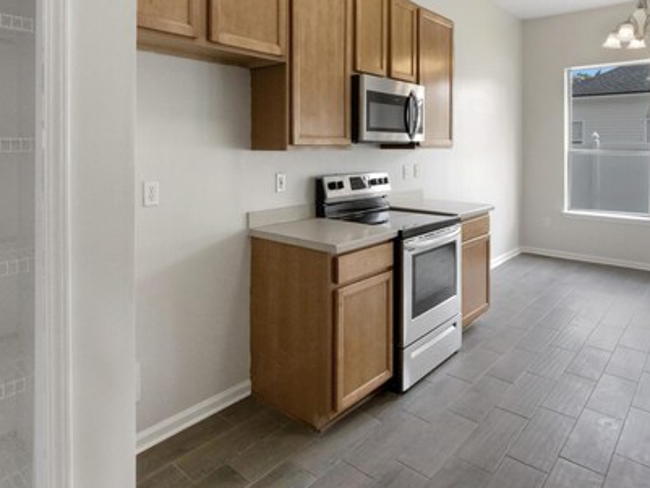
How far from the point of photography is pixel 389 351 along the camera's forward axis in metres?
2.62

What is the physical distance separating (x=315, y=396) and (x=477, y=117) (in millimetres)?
3538

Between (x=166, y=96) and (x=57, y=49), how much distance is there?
1.05 m

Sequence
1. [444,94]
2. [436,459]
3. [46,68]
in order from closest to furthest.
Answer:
[46,68], [436,459], [444,94]

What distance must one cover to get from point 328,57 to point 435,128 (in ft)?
4.36

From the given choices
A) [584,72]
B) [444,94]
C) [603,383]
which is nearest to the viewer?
[603,383]

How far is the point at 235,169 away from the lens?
2467mm

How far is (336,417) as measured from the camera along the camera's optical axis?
2415 millimetres

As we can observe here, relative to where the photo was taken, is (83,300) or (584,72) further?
(584,72)

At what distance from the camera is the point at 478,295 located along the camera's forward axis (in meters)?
3.52

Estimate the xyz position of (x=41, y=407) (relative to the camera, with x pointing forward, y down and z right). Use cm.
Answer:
(122, 40, -71)

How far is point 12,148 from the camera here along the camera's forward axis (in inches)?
49.0

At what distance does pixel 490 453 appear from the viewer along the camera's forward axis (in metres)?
2.19

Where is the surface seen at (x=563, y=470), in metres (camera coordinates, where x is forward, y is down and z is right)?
(2.06, 0.93, 0.99)

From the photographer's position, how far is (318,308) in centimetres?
226

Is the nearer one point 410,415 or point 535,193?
point 410,415

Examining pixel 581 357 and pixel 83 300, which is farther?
pixel 581 357

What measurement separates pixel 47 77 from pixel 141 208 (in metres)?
1.04

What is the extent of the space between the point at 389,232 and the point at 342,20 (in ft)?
4.12

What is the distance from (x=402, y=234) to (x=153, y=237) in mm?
1270

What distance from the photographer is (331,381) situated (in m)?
2.28

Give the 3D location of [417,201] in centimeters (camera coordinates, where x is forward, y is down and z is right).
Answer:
(379, -36, 75)

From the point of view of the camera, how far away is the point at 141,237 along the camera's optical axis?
6.92 feet
